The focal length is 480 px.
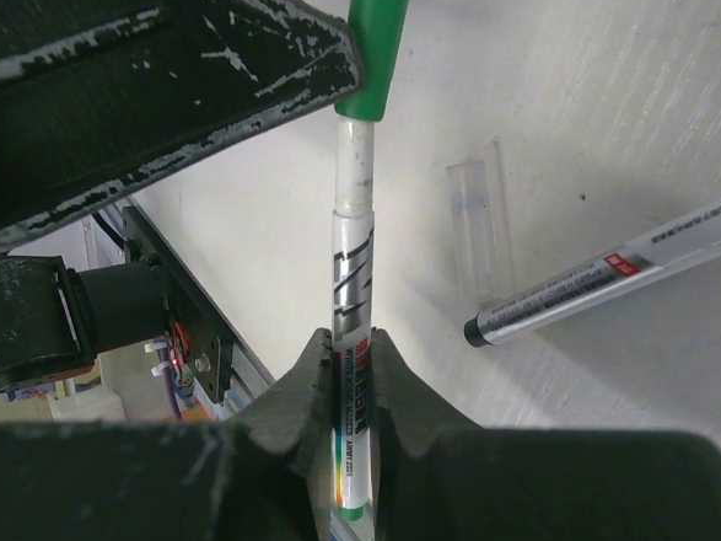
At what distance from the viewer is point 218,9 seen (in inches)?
3.18

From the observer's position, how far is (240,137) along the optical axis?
89 mm

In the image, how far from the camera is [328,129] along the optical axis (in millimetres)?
189

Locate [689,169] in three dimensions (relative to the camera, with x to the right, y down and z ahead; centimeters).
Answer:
(6.9, -2.1, 10.0)

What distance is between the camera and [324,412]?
0.302 feet

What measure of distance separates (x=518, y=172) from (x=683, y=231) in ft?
0.147

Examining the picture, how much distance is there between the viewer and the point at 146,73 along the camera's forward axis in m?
0.081

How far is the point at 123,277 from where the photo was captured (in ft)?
1.140

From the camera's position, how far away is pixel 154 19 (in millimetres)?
79

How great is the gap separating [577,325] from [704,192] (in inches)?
1.68

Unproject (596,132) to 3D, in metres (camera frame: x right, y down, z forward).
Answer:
(0.055, -0.032, 0.113)

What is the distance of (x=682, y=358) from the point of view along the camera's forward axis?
0.351ft

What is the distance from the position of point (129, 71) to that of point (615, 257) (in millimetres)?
104

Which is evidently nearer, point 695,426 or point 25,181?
point 25,181

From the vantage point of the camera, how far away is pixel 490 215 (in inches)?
5.28

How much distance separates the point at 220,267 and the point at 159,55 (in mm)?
225

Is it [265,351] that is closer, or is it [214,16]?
[214,16]

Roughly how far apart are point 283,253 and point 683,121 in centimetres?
17.3

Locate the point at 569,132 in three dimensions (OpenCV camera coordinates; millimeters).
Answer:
(51, -34, 117)

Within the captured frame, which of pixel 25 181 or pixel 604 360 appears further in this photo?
pixel 604 360

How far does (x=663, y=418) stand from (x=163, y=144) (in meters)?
0.125

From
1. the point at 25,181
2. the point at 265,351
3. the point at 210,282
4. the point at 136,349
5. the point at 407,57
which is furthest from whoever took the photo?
the point at 136,349

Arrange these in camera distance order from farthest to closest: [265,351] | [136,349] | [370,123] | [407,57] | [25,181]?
1. [136,349]
2. [265,351]
3. [407,57]
4. [370,123]
5. [25,181]
